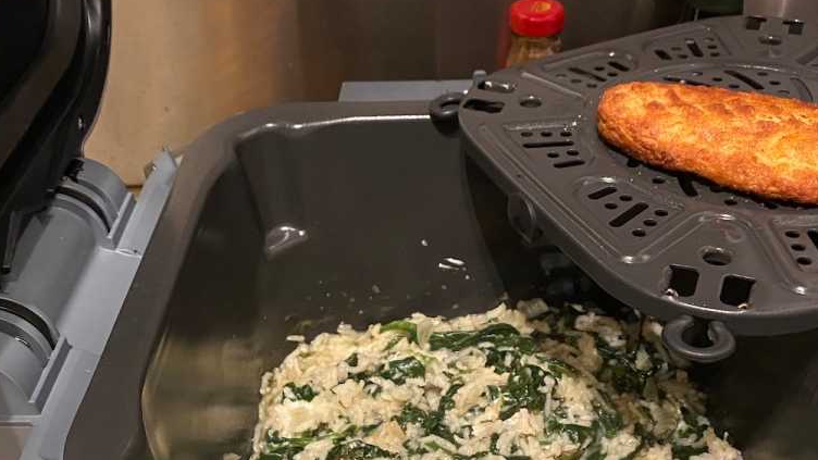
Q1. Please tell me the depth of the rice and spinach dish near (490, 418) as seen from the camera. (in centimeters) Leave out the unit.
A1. 57.0

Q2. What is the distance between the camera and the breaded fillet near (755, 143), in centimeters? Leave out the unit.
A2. 49.8

